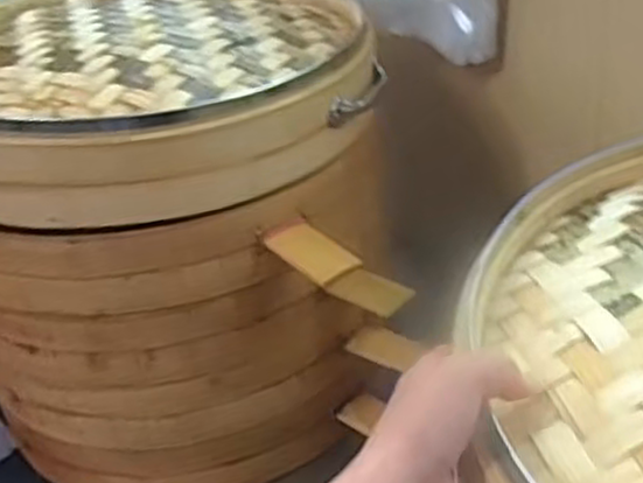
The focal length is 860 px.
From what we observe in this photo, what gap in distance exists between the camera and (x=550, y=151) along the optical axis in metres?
1.034

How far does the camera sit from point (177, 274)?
0.875 m

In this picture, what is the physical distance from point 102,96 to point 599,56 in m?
0.527

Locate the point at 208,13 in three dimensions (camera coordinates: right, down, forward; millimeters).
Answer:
(-125, -257, 982)

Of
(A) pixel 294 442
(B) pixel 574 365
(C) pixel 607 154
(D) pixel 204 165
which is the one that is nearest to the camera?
(B) pixel 574 365

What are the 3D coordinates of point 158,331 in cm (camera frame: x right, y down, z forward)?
(-16.1, 8.9, 91.3)

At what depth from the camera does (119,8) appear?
1.028 meters

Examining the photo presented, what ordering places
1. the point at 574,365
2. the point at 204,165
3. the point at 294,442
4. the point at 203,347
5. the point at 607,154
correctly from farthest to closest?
the point at 294,442 → the point at 203,347 → the point at 204,165 → the point at 607,154 → the point at 574,365

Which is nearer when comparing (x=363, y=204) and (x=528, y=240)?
(x=528, y=240)

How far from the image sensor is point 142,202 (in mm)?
837

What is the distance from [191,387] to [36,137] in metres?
0.306

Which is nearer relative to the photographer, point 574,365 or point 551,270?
point 574,365

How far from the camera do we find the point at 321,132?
88.1 cm

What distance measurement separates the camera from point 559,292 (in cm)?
54.4

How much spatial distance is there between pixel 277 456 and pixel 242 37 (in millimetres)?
482

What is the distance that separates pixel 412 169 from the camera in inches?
44.72

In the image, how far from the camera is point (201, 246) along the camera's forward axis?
0.866 meters

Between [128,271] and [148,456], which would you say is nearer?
[128,271]

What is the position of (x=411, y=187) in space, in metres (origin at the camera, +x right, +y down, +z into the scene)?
(0.121, -0.073, 1.144)

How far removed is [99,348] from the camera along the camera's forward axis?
3.027 ft

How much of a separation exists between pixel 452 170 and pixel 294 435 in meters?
0.384

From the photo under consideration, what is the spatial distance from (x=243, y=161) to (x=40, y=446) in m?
0.455

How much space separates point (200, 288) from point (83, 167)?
164mm
